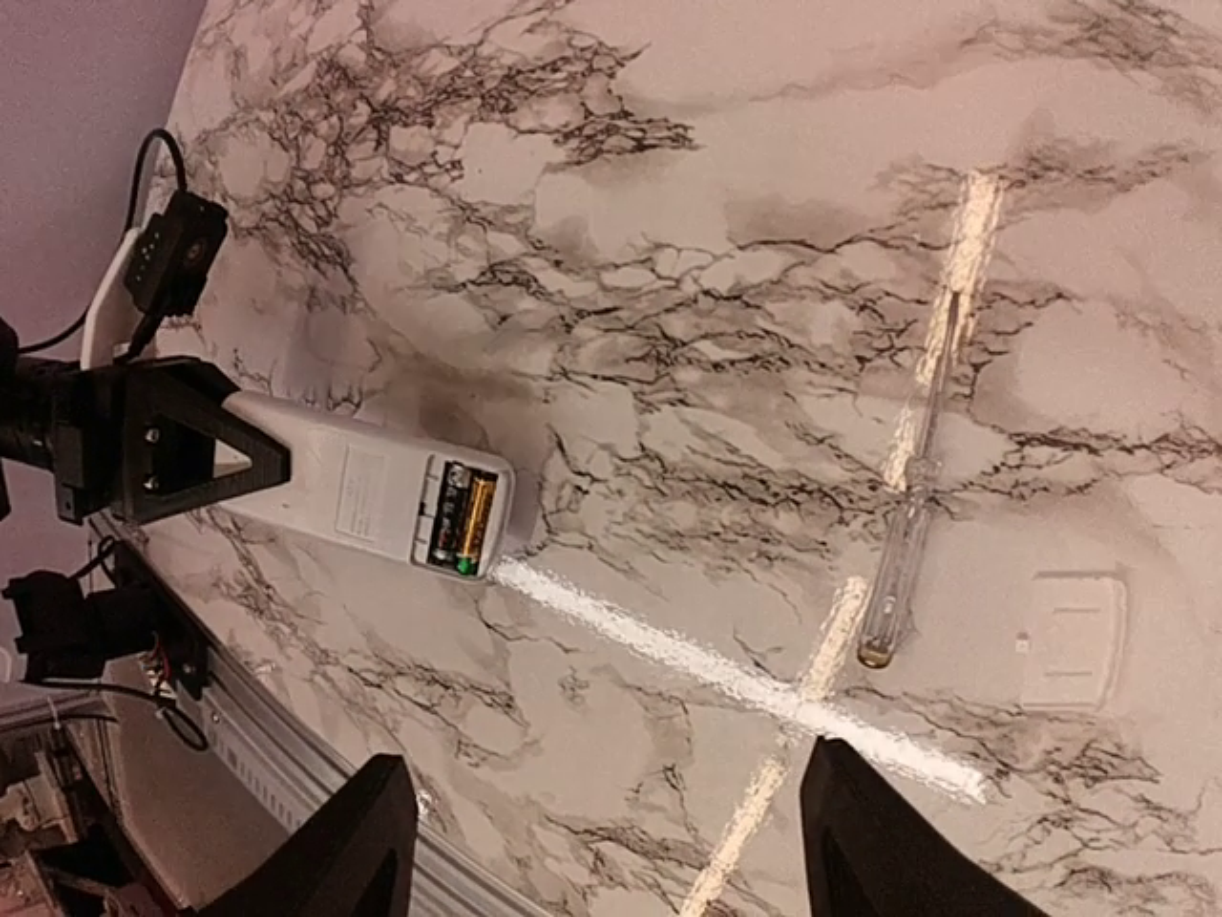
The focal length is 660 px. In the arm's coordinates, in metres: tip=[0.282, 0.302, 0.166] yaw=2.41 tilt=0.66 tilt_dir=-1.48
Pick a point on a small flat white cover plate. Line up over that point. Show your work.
Small flat white cover plate: pixel (1070, 640)
Going straight down, the gripper lands at: (812, 582)
Error right in the picture ≈ 0.098 m
Error up in the picture ≈ -0.017 m
Picture right, in the arm's axes = (cos(yaw), sin(yaw)) = (cos(2.41), sin(2.41)) = (-0.744, 0.668)
Picture up, in the arm's axes = (-sin(yaw), cos(yaw)) = (-0.668, -0.744)
Move = error right * picture right + error up * picture up = 0.098 * (-0.744, 0.668) + (-0.017) * (-0.668, -0.744) = (-0.062, 0.078) m
New position = tip + move = (0.282, 0.302) + (-0.062, 0.078) = (0.220, 0.380) m
Distance to move = sqrt((-0.062)^2 + 0.078^2) = 0.100 m
Lined up before the move (within 0.02 m)? 0.100 >= 0.02, so no
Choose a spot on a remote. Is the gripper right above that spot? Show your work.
Remote: pixel (352, 493)
Going straight down, the gripper lands at: (812, 582)
Error right in the picture ≈ -0.168 m
Error up in the picture ≈ 0.031 m
Picture right, in the arm's axes = (cos(yaw), sin(yaw)) = (cos(2.41), sin(2.41)) = (-0.744, 0.668)
Picture up, in the arm's axes = (-sin(yaw), cos(yaw)) = (-0.668, -0.744)
Move = error right * picture right + error up * picture up = -0.168 * (-0.744, 0.668) + 0.031 * (-0.668, -0.744) = (0.104, -0.135) m
New position = tip + move = (0.282, 0.302) + (0.104, -0.135) = (0.386, 0.167) m
Distance to move = sqrt(0.104^2 + (-0.135)^2) = 0.170 m
Lined up (within 0.02 m)? 0.170 >= 0.02, so no
